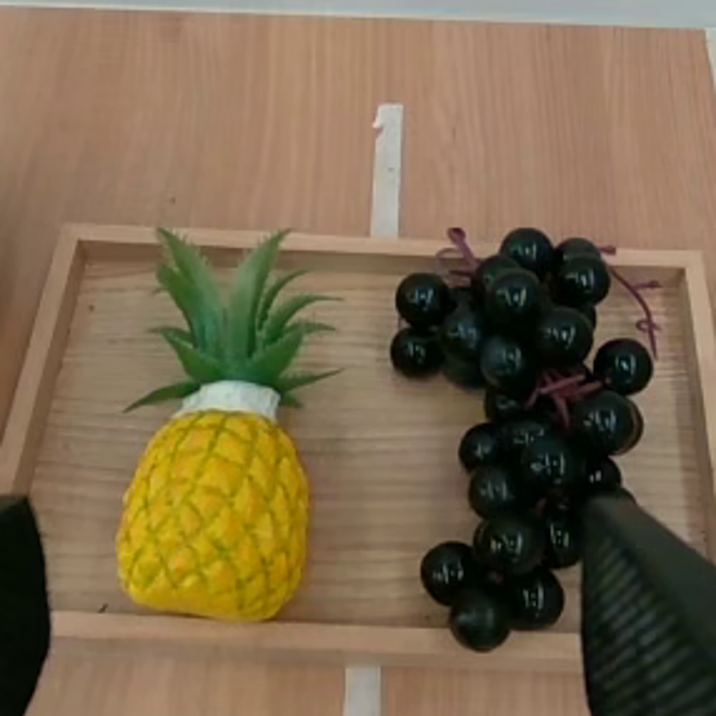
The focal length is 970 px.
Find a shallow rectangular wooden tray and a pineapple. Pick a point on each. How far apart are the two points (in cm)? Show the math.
Shallow rectangular wooden tray: at (374, 431), depth ≈ 36.5 cm
Pineapple: at (219, 499), depth ≈ 29.1 cm
Offset across the image ≈ 4.3 cm
Depth offset = 36.5 − 29.1 = 7.4 cm
Straight-line distance = √(offset across the image² + depth offset²) = √(4.3² + 7.4²) = 8.6 cm
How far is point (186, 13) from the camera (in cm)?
48.8
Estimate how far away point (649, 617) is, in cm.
9.1
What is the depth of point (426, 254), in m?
0.39
